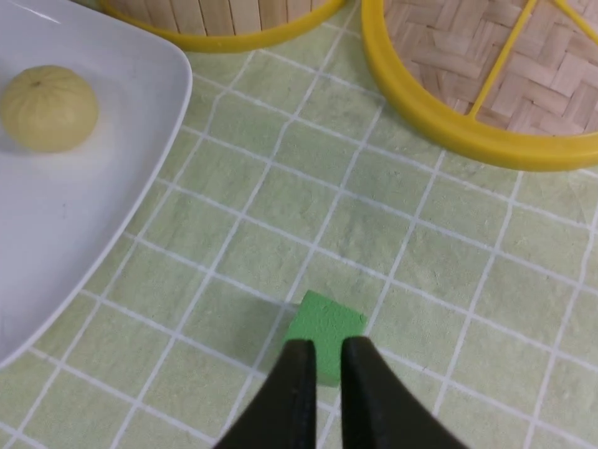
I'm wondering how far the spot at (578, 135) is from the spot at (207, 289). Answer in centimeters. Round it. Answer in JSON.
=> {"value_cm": 25}
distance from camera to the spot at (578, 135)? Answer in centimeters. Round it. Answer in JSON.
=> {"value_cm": 35}
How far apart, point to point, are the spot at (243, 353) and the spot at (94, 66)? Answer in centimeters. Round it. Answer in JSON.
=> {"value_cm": 22}
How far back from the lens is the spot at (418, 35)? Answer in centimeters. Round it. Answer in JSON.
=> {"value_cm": 38}
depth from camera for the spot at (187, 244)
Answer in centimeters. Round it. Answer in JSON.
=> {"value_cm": 35}
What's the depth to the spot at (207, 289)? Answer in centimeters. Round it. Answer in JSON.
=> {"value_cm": 33}
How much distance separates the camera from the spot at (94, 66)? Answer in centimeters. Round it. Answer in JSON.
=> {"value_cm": 39}
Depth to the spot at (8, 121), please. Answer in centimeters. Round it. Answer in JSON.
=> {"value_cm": 34}
